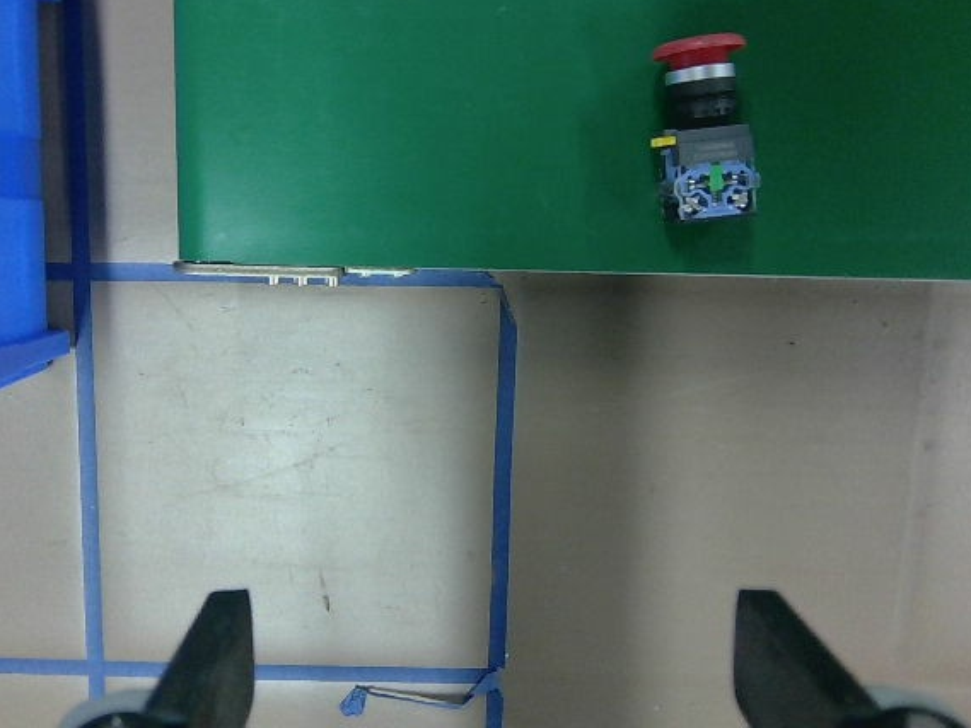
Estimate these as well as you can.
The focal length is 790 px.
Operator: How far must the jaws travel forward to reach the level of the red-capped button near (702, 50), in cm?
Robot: Roughly 20.3 centimetres ahead of the tips.
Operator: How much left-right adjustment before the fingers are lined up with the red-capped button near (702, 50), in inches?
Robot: 3.9 inches right or so.
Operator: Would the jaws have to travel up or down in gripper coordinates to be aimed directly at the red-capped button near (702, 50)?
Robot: Shift up.
